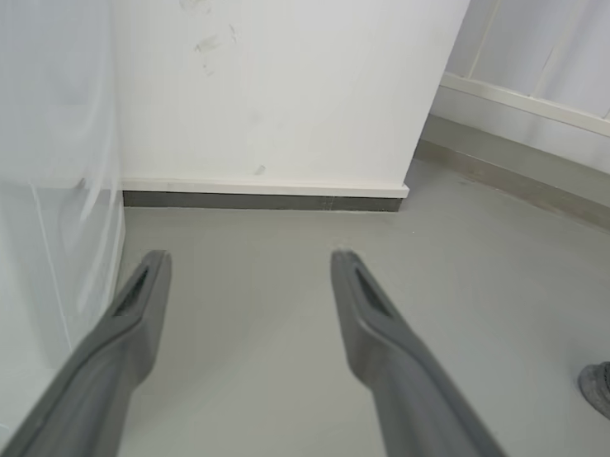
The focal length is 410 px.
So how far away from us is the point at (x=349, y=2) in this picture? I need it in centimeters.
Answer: Approx. 79 centimeters
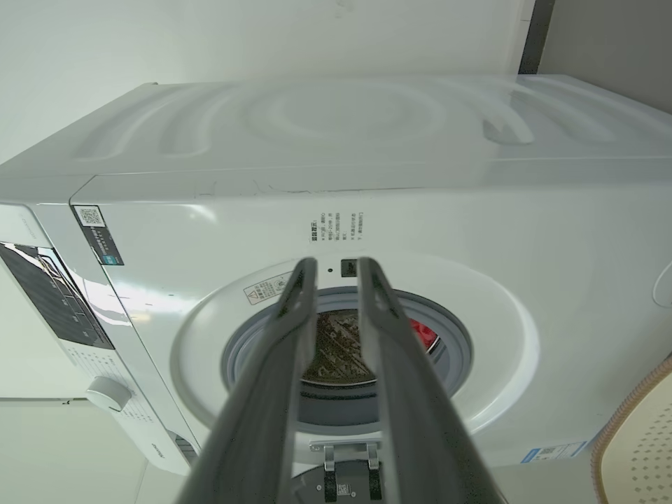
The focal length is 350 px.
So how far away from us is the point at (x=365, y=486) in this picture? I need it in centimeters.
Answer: Approx. 57 centimeters
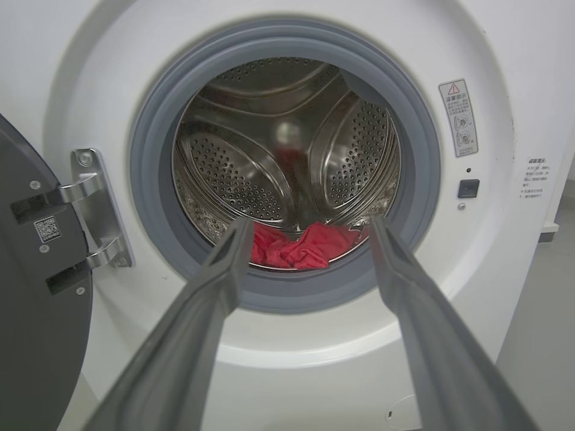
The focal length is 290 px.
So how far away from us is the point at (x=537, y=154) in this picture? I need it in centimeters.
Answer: Approx. 28 centimeters
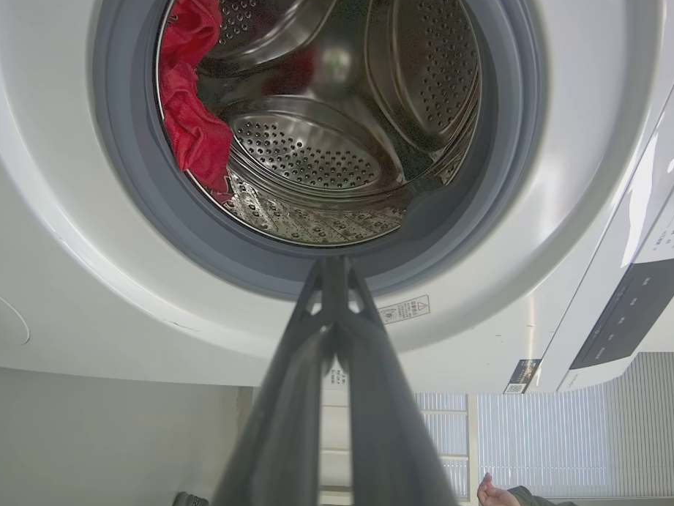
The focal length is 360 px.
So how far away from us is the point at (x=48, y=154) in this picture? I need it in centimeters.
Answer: Approx. 30 centimeters
